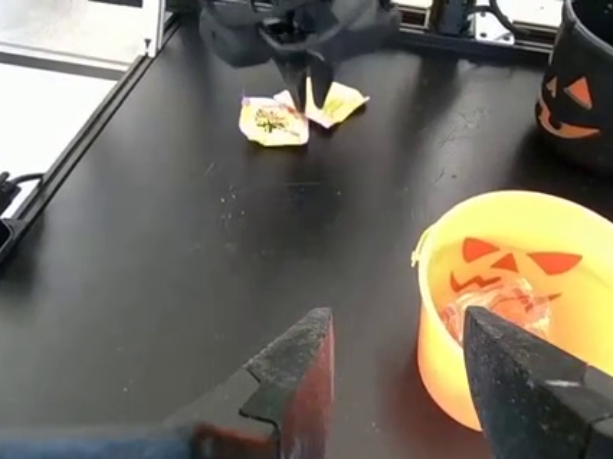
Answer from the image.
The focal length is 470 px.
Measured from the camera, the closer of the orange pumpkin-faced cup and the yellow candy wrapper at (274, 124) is the orange pumpkin-faced cup.
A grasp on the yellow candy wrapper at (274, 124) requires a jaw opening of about 7.2 centimeters.
